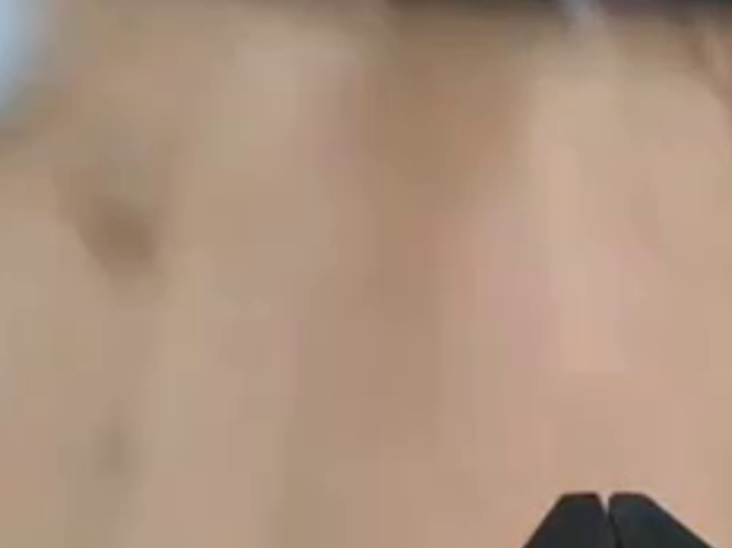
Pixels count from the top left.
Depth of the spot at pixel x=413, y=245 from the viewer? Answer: The z-distance from the camera to the spot at pixel x=413, y=245 is 398mm.
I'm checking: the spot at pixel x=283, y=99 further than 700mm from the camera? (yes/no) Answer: No
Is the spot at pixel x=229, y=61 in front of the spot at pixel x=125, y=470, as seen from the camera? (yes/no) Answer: No
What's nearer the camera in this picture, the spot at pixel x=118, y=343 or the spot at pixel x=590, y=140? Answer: The spot at pixel x=118, y=343 and the spot at pixel x=590, y=140 differ in depth, and the closer of them is the spot at pixel x=118, y=343.
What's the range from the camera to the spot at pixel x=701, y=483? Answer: The spot at pixel x=701, y=483 has a depth from the camera of 335mm.
